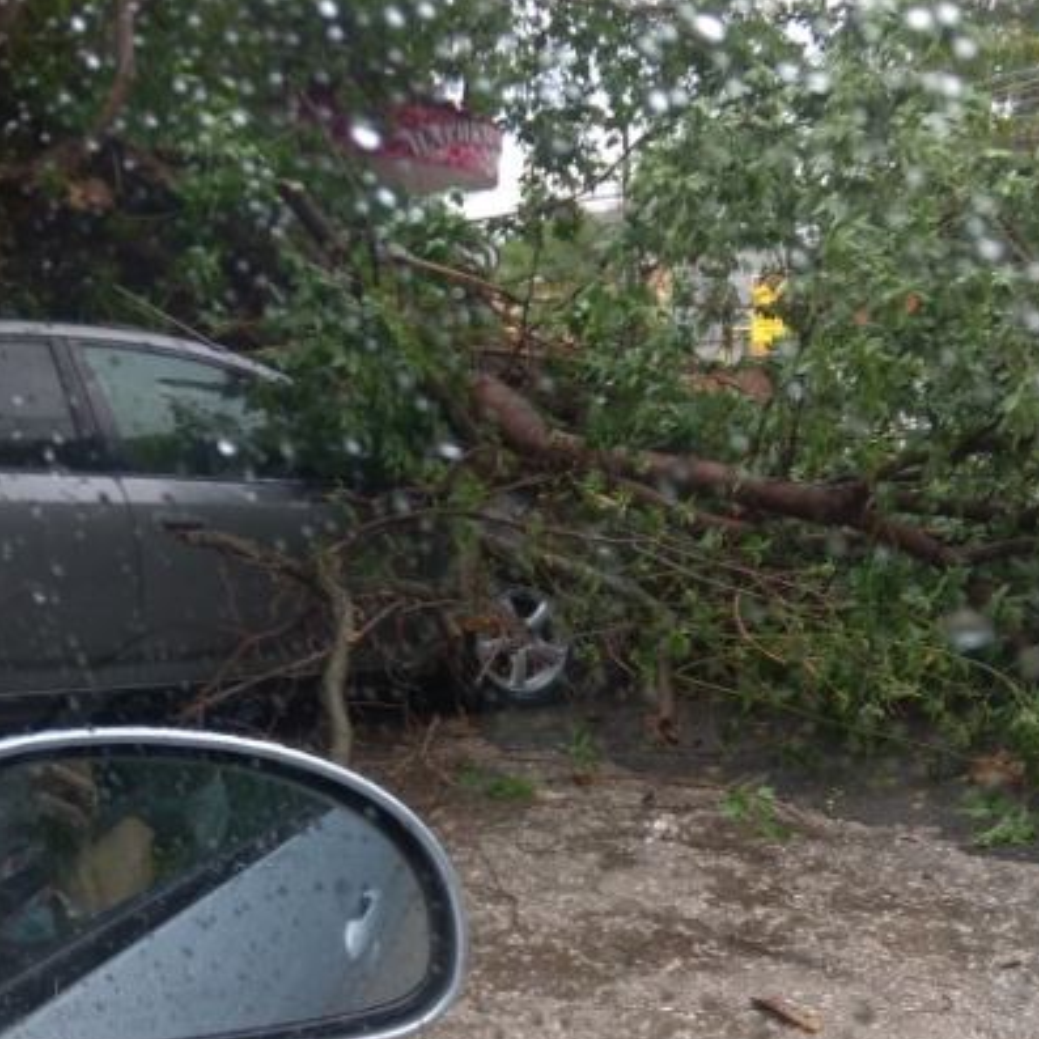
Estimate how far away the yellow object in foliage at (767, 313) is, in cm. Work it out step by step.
Edge pixels: (767, 278), (767, 355)
True size ≈ 21.2 cm
Size in pixels = 355 - 278 = 77 px
Focal length ≈ 2100 px
Depth = focal length × true size / size in pixels = 2100 × 21.2 / 77 = 578.2 cm
